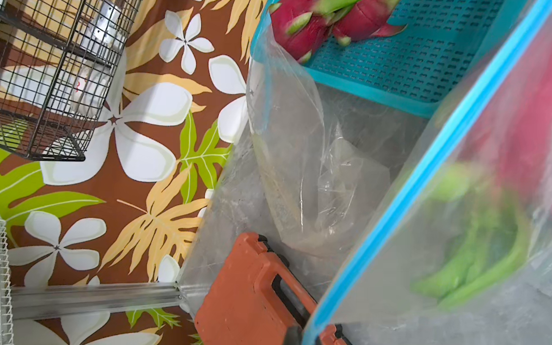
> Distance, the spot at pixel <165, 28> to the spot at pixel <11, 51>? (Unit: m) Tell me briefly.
About 0.203m.
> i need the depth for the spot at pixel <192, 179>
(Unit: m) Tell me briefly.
Maybe 0.641m.
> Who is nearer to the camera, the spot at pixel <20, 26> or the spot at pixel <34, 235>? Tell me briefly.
the spot at pixel <20, 26>
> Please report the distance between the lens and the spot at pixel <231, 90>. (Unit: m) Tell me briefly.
Approximately 0.622m.
